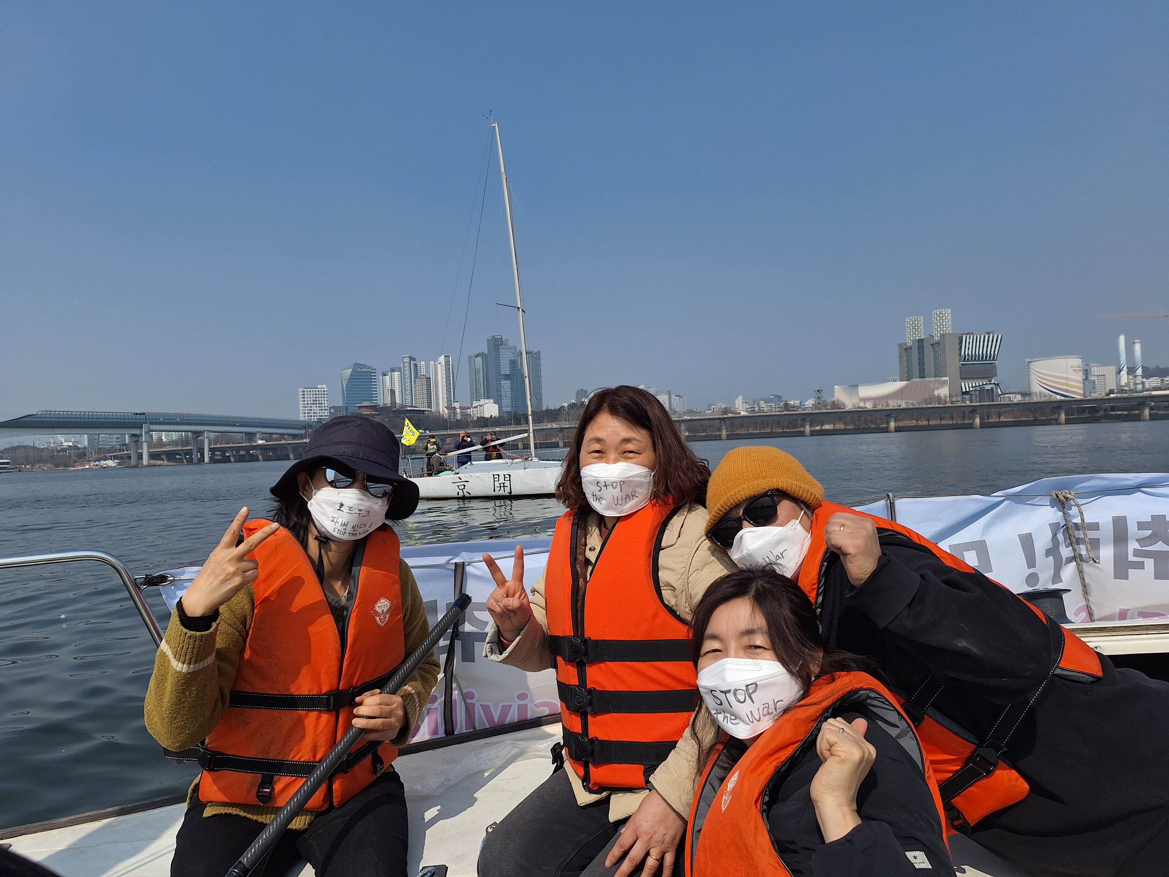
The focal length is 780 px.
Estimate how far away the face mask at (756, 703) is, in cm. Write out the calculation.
Edge pixels: (711, 714), (785, 667)
Physical span ≈ 11.9 cm
Span in pixels = √((785 − 711)² + (714 − 667)²) = 88 px
Distance = focal length × physical span / span in pixels = 780 × 11.9 / 88 = 105.5 cm
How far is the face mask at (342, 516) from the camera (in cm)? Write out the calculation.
Edge pixels: (308, 509), (387, 509)
Physical span ≈ 13.4 cm
Span in pixels = 387 − 308 = 79 px
Distance = focal length × physical span / span in pixels = 780 × 13.4 / 79 = 132.3 cm
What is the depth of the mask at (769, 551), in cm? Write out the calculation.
Edge pixels: (729, 550), (807, 549)
Physical span ≈ 13.5 cm
Span in pixels = √((807 − 729)² + (550 − 549)²) = 78 px
Distance = focal length × physical span / span in pixels = 780 × 13.5 / 78 = 135.0 cm
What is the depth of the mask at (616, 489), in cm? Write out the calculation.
Edge pixels: (581, 486), (653, 486)
Physical span ≈ 12.0 cm
Span in pixels = 653 − 581 = 72 px
Distance = focal length × physical span / span in pixels = 780 × 12.0 / 72 = 130.0 cm
